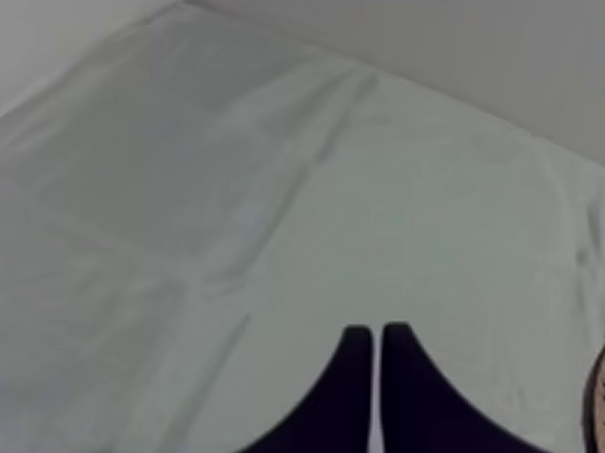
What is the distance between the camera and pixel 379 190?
1.543 feet

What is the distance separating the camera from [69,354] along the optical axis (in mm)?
309

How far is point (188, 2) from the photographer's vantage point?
693mm

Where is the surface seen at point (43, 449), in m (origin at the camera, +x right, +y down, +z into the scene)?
(-0.137, 0.115, 0.261)

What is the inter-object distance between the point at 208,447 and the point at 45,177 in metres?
0.253

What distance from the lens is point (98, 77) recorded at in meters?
0.531

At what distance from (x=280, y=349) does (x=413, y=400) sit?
25.7cm

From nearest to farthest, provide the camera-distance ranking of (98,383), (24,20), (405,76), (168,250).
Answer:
(98,383), (168,250), (24,20), (405,76)

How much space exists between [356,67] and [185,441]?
47.7 centimetres

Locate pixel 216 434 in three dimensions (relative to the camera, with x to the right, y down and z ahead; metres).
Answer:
(-0.047, 0.109, 0.286)

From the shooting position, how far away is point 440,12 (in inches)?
23.04

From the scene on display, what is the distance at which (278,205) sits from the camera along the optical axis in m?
0.435

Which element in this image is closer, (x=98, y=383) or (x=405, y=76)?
(x=98, y=383)

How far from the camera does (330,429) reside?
77mm

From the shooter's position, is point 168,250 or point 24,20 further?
point 24,20

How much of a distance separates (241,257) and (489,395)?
0.609ft

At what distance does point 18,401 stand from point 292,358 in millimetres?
161

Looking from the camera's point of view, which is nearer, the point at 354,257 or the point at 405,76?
the point at 354,257

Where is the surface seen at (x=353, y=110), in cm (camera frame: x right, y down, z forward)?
(4.9, -11.4, 56.0)

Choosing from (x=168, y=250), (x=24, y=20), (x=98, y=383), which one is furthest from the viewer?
(x=24, y=20)

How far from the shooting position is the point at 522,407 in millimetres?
328

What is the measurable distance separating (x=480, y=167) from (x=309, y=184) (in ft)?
0.589

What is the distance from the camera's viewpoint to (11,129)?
0.453m
